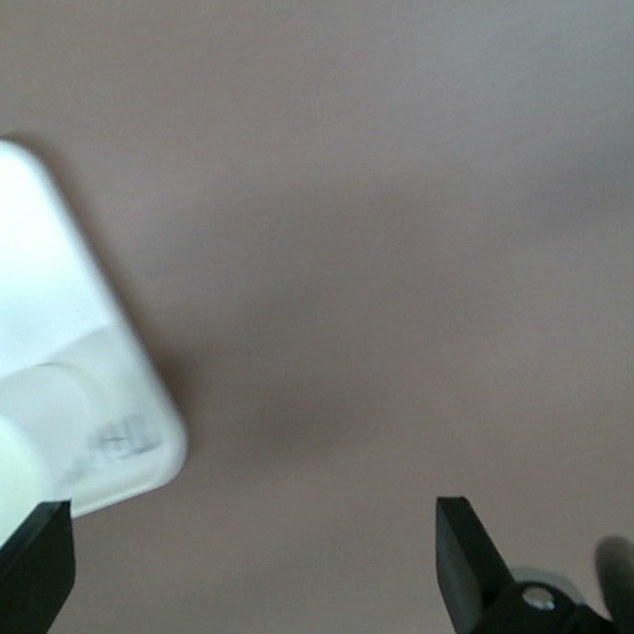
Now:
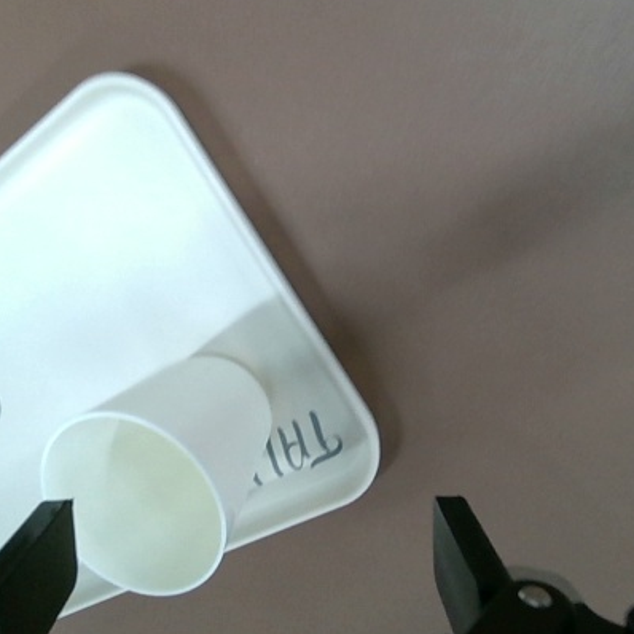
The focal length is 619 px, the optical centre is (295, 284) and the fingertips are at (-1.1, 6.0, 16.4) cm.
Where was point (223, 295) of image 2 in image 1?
[69, 320]
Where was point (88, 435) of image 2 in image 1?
out of view
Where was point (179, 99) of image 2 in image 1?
[49, 163]
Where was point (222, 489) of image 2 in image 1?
[54, 472]
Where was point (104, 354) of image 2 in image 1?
out of view
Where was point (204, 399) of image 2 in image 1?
[42, 400]
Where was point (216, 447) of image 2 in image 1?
[53, 439]
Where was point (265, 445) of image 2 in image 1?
[93, 438]
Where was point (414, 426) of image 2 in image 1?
[217, 430]
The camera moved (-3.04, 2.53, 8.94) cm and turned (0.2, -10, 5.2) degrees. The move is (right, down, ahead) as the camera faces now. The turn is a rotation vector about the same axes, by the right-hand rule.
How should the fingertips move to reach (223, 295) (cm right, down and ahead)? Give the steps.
Same point in image 1: (69, 320)
Lens distortion: small
With the camera's turn undone = (69, 320) rotated by (-0.2, 10, -5.2) degrees = (189, 335)
Disparity in y = 335 - 295 = 40 px
Pixels from centre = 335 - 284 = 51 px
Depth = (focal length * move down - pixels from centre * move ahead) / disparity = (619 * 2.53 - 51 * 8.94) / 40 = (1566.07 - 455.94) / 40 = 1110.13 / 40 = 27.8 cm
Right of the camera = (x - centre x) * depth / focal length = (223 - 295) * 27.8 / 619 = -3.2 cm
Down from the camera = (y - centre y) * depth / focal length = (295 - 284) * 27.8 / 619 = 0.5 cm
Offset = (right, down, depth) - fingertips = (-3.2, 0.5, 27.8) - (-1.1, 6.0, 16.4) = (-2.1, -5.5, 11.4) cm
Between the fingers? no
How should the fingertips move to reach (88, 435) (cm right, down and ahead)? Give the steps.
Same point in image 1: out of view, so can't triangulate
Depth: about 24.4 cm
Right of the camera = (x - centre x) * depth / focal length = (88 - 295) * 24.4 / 619 = -8.2 cm
Down from the camera = (y - centre y) * depth / focal length = (435 - 284) * 24.4 / 619 = 6.0 cm
Offset = (right, down, depth) - fingertips = (-8.2, 6.0, 24.4) - (-1.1, 6.0, 16.4) = (-7.1, 0.0, 8.0) cm
Between the fingers? no
